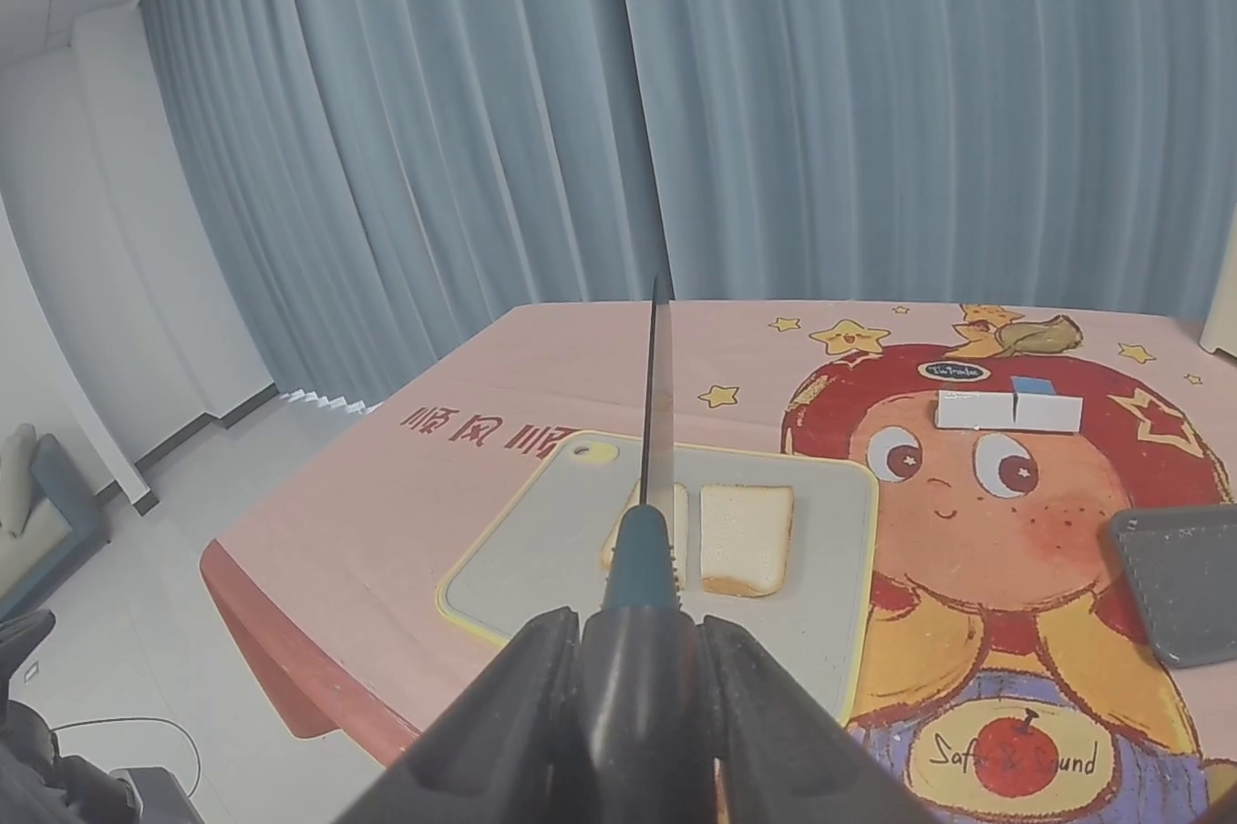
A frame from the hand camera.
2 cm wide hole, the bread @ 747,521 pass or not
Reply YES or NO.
NO
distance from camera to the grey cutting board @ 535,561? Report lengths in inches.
11.7
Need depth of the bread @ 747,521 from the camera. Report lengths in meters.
0.282
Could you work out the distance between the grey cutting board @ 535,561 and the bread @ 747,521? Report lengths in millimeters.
140
